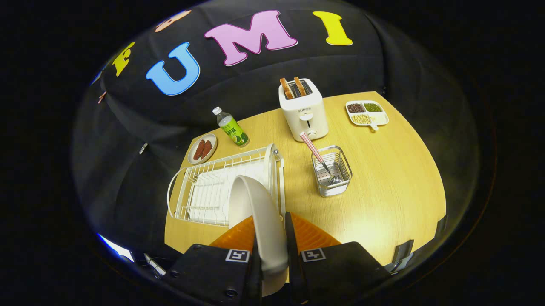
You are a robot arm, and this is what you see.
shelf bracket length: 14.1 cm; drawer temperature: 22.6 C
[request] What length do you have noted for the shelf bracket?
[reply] The shelf bracket is noted as 14.1 cm long.
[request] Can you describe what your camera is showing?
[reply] A gripper is holding a pale, curved object above a light wooden table with a toaster, a white rack, a bottle, a wire basket and some food dishes, with colourful letters on a dark backdrop behind.
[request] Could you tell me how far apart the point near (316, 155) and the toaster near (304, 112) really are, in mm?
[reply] 145
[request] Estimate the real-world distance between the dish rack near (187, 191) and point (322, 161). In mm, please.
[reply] 579
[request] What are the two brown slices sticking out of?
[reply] They are sticking out of the toaster.
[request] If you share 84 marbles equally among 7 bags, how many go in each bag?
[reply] Each bag gets 12 marbles.
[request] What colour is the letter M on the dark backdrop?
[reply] Pinkish purple
